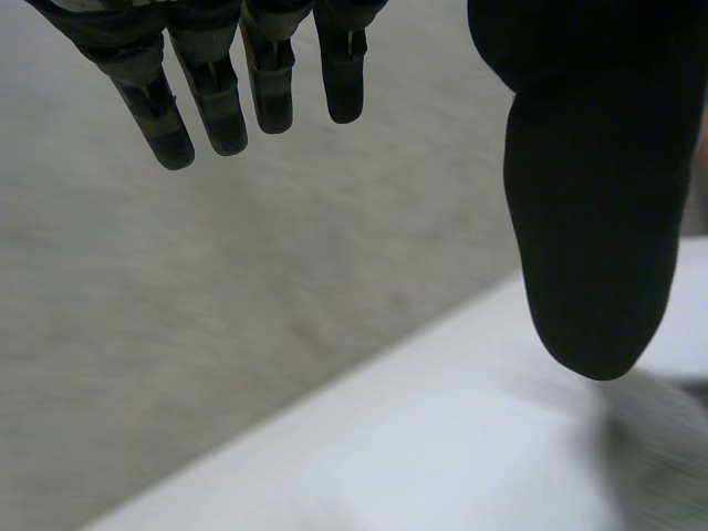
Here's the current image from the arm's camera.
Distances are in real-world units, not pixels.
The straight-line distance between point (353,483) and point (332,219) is 42.3cm.
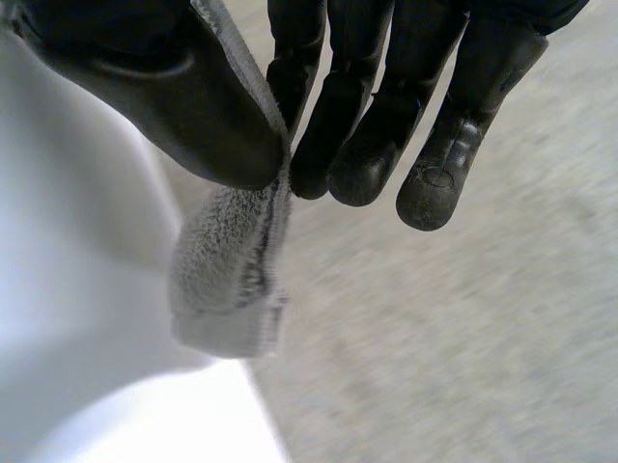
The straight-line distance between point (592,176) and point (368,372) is 43.6cm.
